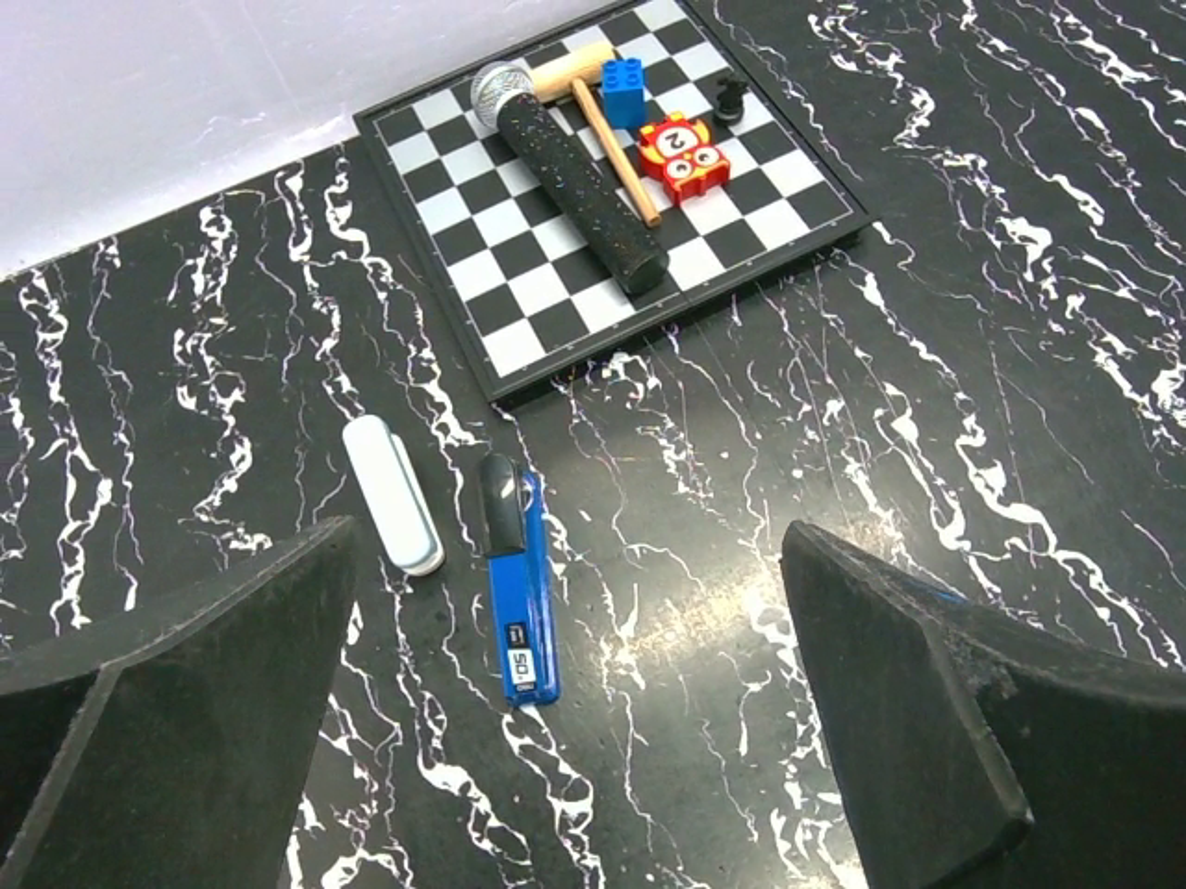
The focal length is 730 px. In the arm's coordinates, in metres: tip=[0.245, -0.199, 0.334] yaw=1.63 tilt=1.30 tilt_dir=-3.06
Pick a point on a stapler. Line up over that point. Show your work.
Stapler: pixel (516, 593)
Spot straight below the gripper: (618, 697)
Offset right in the image ≈ -0.058 m
Offset up in the image ≈ 0.054 m
Image right, in the arm's axes = (cos(yaw), sin(yaw)) = (cos(1.63), sin(1.63)) = (-0.059, 0.998)
Image up, in the arm's axes = (-sin(yaw), cos(yaw)) = (-0.998, -0.059)
Move = offset right × image right + offset up × image up = -0.058 × (-0.059, 0.998) + 0.054 × (-0.998, -0.059) = (-0.050, -0.061) m
Target = tip + move = (0.245, -0.199) + (-0.050, -0.061) = (0.195, -0.260) m
Length of the move = √((-0.050)² + (-0.061)²) = 0.079 m
Lined up to begin with (within 0.02 m)? 0.079 ≥ 0.02, so no
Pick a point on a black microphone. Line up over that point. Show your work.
Black microphone: pixel (575, 178)
Spot straight below the gripper: (618, 697)
Offset right in the image ≈ -0.022 m
Offset up in the image ≈ 0.350 m
Image right, in the arm's axes = (cos(yaw), sin(yaw)) = (cos(1.63), sin(1.63)) = (-0.059, 0.998)
Image up, in the arm's axes = (-sin(yaw), cos(yaw)) = (-0.998, -0.059)
Move = offset right × image right + offset up × image up = -0.022 × (-0.059, 0.998) + 0.350 × (-0.998, -0.059) = (-0.348, -0.043) m
Target = tip + move = (0.245, -0.199) + (-0.348, -0.043) = (-0.103, -0.242) m
Length of the move = √((-0.348)² + (-0.043)²) = 0.351 m
Lined up to begin with (within 0.02 m)? 0.351 ≥ 0.02, so no
